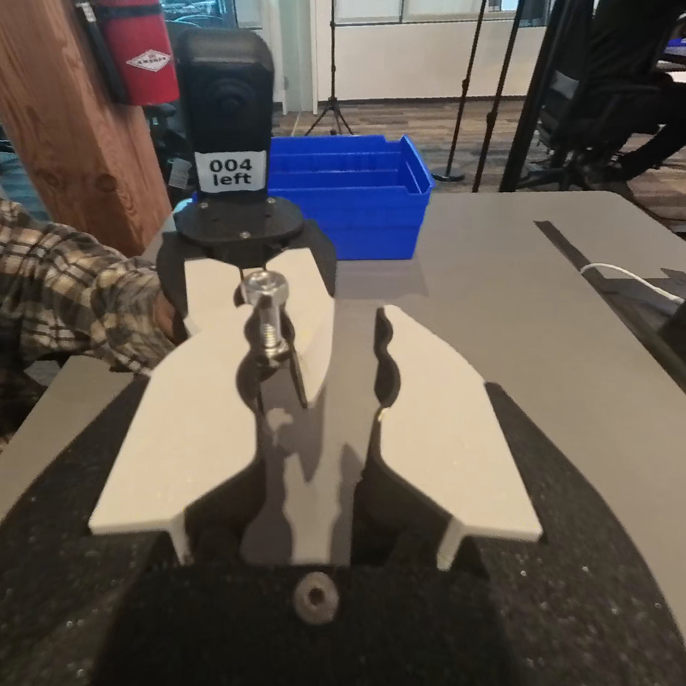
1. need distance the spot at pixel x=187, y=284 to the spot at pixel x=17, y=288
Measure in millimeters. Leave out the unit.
291
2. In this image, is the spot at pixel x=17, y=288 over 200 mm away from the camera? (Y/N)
Y
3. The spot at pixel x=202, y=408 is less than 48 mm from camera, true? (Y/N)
N
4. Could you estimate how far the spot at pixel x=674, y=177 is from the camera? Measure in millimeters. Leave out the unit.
2812
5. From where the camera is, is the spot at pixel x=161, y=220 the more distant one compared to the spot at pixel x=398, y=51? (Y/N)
N
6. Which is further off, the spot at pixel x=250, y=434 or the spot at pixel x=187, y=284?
spot at pixel x=187, y=284
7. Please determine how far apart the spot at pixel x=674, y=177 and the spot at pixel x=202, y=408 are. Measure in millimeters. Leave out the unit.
3791
